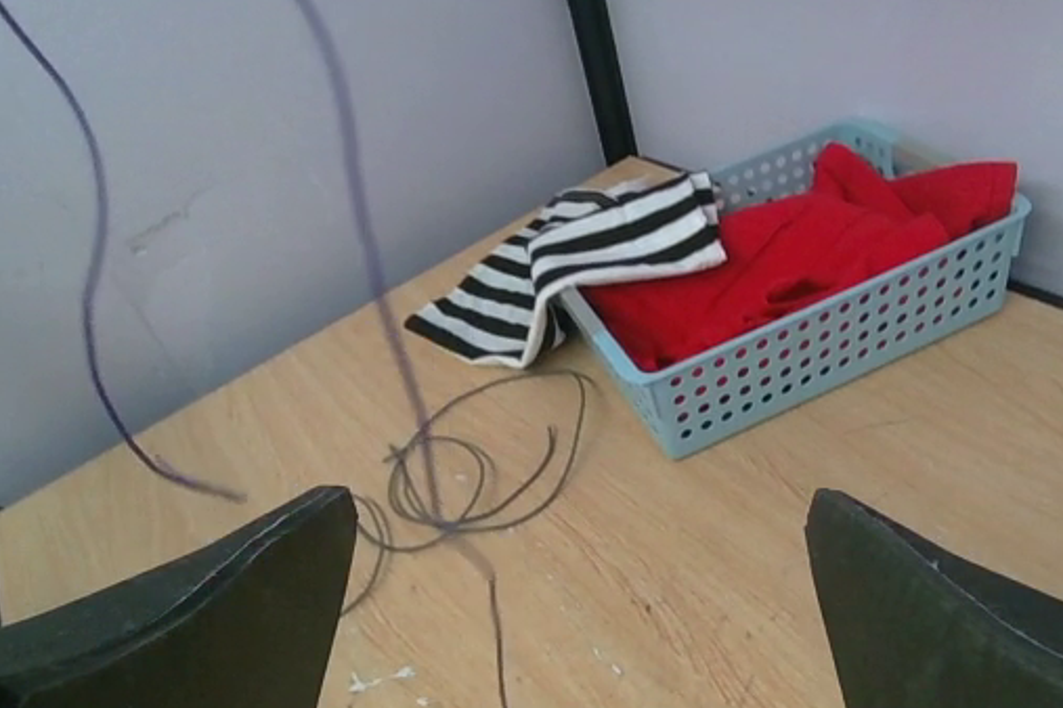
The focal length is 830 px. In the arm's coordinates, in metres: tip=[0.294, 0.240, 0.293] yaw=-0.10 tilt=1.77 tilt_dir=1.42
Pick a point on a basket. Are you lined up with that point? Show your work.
Basket: pixel (831, 342)
Going straight down, the gripper lands: below the picture
Offset right in the picture ≈ 0.101 m
Offset up in the picture ≈ 0.338 m
Picture right, in the arm's axes = (cos(yaw), sin(yaw)) = (cos(-0.10), sin(-0.10)) = (0.995, -0.100)
Picture up, in the arm's axes = (-sin(yaw), cos(yaw)) = (0.100, 0.995)
Move = offset right × picture right + offset up × picture up = 0.101 × (0.995, -0.100) + 0.338 × (0.100, 0.995) = (0.134, 0.326) m
New position = tip + move = (0.294, 0.240) + (0.134, 0.326) = (0.428, 0.566) m
Length of the move = √(0.134² + 0.326²) = 0.352 m
Lined up (within 0.02 m)? 0.352 ≥ 0.02, so no
